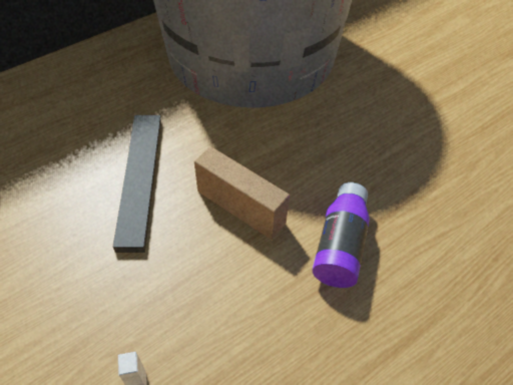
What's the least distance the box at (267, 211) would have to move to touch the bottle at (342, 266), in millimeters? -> 38
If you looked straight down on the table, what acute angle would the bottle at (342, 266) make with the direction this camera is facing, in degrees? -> 15
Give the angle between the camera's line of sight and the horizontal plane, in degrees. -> 54
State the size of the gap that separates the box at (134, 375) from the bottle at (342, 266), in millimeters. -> 172
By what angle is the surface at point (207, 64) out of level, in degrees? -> 85
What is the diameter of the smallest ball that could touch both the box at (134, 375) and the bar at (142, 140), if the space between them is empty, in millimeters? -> 118
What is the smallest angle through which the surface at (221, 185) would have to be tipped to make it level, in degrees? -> 89
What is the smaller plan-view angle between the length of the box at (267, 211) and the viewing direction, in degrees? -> 54
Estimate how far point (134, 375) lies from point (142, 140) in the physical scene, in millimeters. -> 276
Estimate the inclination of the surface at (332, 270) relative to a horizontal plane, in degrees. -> 90
